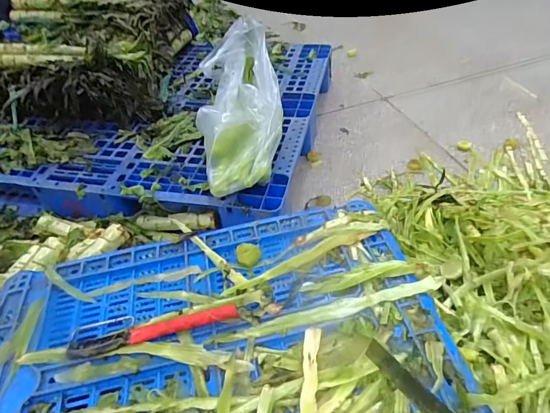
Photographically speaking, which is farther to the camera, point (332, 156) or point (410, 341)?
point (332, 156)

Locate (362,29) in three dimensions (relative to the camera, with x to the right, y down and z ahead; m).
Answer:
(0.492, -0.998, 2.189)

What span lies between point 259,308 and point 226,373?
9.3cm

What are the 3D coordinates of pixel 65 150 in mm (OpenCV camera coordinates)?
(-645, -173, 1197)

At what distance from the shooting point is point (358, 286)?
521 mm

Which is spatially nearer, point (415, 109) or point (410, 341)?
point (410, 341)

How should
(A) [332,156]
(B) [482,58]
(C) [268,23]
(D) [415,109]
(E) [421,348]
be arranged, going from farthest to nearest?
(C) [268,23]
(B) [482,58]
(D) [415,109]
(A) [332,156]
(E) [421,348]

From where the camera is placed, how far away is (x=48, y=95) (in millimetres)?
1203

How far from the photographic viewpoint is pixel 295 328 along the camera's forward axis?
48.8 cm

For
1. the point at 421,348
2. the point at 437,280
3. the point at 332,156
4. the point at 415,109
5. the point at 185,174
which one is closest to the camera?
the point at 421,348

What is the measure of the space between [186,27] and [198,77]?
11.26 inches

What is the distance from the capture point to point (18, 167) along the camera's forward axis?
116.6 cm

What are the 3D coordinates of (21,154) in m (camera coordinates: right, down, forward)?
(-0.773, -0.158, 1.187)

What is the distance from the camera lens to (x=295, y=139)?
1.154m

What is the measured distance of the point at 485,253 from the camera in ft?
2.332

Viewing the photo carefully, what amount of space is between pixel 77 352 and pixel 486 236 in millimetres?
692

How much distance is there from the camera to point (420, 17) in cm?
218.9

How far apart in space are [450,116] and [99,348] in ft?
4.510

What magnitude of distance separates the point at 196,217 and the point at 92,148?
44.6 centimetres

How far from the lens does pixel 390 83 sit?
6.482 feet

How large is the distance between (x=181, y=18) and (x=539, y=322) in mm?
1557

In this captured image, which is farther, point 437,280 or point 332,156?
point 332,156

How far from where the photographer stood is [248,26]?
1.108 metres
